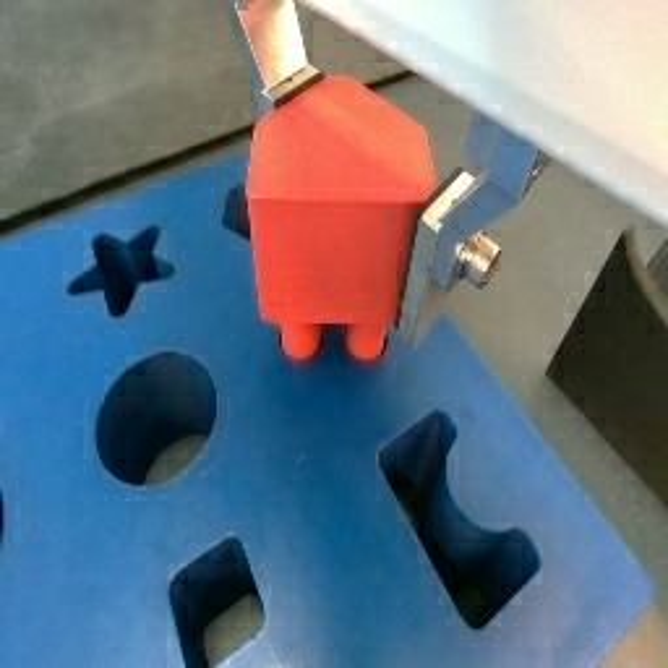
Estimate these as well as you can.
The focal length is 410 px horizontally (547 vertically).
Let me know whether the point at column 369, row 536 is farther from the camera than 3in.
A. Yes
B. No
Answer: A.
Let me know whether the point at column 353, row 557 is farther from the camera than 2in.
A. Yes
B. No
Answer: A.
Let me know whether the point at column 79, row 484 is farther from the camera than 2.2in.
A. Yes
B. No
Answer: A.
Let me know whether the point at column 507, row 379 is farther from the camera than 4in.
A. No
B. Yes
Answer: B.
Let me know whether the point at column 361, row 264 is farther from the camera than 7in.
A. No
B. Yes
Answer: A.
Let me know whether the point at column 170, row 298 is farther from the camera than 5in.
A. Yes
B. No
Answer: A.
